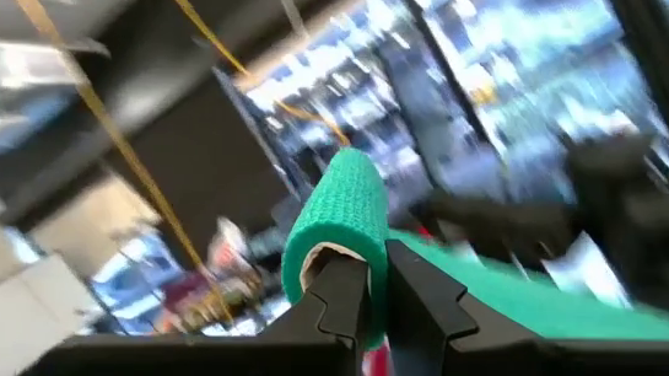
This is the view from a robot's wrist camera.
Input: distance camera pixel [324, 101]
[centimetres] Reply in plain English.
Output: Pixel [324, 101] lies at roughly 331.4 centimetres from the camera.
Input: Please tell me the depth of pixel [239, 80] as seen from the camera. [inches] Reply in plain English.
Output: From where the picture was taken, pixel [239, 80] is about 136.1 inches away.
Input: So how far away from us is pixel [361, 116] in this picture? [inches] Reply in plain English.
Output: Pixel [361, 116] has a depth from the camera of 128.5 inches.
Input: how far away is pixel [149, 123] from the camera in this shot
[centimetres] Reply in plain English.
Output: The distance from the camera to pixel [149, 123] is 372.5 centimetres.
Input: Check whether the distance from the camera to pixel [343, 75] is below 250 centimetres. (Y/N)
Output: N
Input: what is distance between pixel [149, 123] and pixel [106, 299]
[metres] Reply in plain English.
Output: Taking depth into account, pixel [149, 123] and pixel [106, 299] are 1.886 metres apart.
